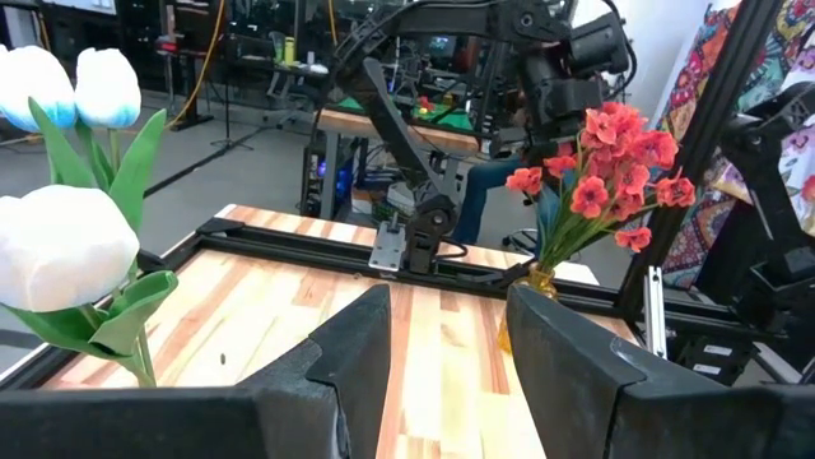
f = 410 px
Between the green tulip leaf at (134, 306) and the red-orange artificial flower at (590, 196), which lies closer to the gripper fingers? Use a full sentence.
Answer:
Of the two candidates, the green tulip leaf at (134, 306) and the red-orange artificial flower at (590, 196), the one nearest the TCP is the green tulip leaf.
